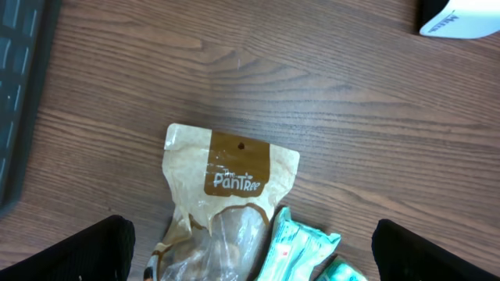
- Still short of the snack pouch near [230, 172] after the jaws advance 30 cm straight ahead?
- No.
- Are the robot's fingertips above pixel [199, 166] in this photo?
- No.
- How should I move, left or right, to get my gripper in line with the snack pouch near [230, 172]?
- To reach the snack pouch near [230, 172], the hand has to go left.
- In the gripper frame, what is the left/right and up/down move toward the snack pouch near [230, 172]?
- The in-plane displacement from the gripper axis to the snack pouch near [230, 172] amounts to 2.0 cm left and 6.6 cm down.
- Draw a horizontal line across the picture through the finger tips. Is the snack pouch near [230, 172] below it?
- No.
